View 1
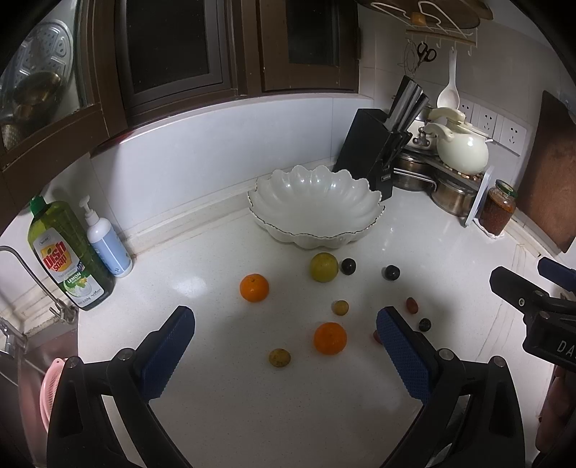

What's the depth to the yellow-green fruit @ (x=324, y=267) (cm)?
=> 34.7 cm.
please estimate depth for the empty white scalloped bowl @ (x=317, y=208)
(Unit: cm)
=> 51.4 cm.
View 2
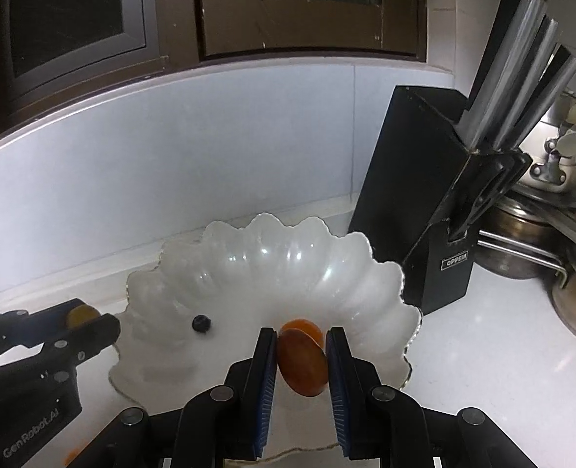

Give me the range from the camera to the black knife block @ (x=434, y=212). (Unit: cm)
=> 24.3 cm.
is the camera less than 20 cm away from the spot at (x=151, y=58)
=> No.
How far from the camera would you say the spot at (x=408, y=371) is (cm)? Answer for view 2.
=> 18.5 cm.
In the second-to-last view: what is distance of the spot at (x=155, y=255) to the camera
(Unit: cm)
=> 43.2 cm.
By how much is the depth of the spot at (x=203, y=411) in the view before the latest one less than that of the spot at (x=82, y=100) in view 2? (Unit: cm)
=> 6.6 cm.
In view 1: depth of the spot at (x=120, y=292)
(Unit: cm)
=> 35.4 cm.
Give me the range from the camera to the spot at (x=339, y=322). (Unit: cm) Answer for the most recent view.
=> 30.2 cm.
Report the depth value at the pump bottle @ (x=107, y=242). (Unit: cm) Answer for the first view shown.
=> 32.3 cm.
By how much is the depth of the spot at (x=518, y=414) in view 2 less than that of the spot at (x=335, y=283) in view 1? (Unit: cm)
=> 17.7 cm.
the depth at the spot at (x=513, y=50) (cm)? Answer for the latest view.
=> 12.3 cm.
